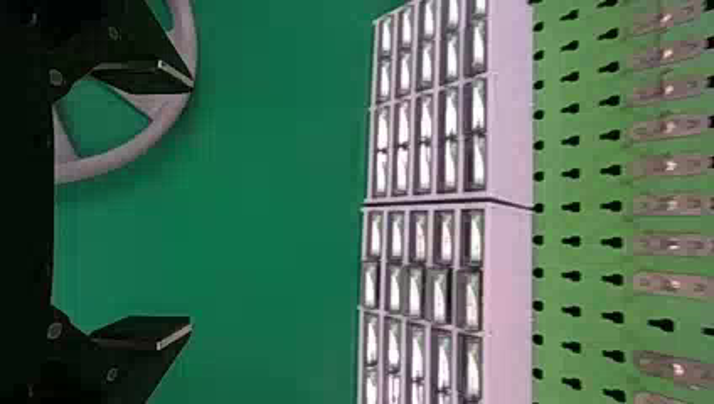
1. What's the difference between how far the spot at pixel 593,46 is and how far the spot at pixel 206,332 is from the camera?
9.0 centimetres.
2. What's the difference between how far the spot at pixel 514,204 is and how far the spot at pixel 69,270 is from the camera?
15.2 centimetres.
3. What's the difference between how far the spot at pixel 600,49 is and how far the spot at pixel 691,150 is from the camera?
8.0 centimetres.
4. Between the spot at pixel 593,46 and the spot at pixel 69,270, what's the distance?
72.9 centimetres.
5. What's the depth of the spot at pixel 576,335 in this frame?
50.8 centimetres.
